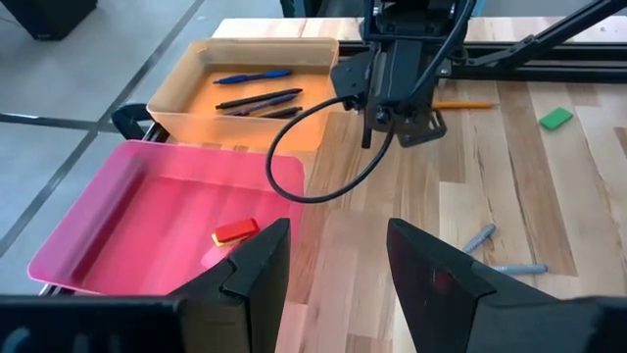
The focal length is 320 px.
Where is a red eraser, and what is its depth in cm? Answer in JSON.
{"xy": [235, 232], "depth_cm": 36.6}
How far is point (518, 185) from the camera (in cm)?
38.0
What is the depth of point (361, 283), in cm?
33.7
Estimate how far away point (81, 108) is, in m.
2.09
